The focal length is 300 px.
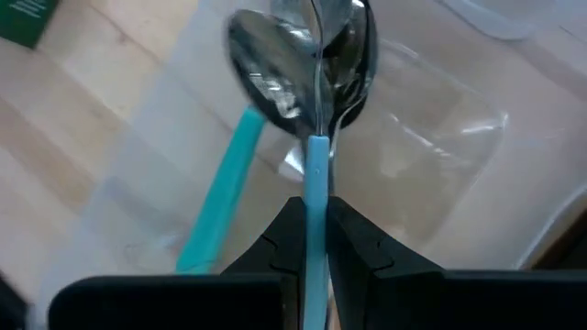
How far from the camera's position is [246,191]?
177mm

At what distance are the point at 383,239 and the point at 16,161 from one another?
0.252 metres

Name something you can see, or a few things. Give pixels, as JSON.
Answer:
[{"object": "clear plastic container", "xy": [431, 137]}, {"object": "teal-handled metal spoon", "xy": [341, 50]}]

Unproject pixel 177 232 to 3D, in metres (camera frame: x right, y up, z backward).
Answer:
(-0.072, -0.043, -0.186)

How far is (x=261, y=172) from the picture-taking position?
0.577 ft

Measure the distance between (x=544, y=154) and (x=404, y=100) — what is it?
75mm

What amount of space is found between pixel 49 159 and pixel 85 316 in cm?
21.7

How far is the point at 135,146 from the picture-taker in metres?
0.190

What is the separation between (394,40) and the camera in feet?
0.534

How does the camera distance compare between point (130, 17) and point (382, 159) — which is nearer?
point (382, 159)

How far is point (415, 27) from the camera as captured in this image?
0.161 metres

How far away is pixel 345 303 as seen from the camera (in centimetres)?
8.5

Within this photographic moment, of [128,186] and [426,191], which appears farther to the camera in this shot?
[128,186]

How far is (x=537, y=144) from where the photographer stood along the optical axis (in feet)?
0.497

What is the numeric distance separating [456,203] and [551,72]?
0.081 meters

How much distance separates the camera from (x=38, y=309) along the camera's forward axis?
0.203m

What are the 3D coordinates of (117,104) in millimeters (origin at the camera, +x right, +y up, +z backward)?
(-113, 38, -192)

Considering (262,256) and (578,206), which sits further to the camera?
(578,206)
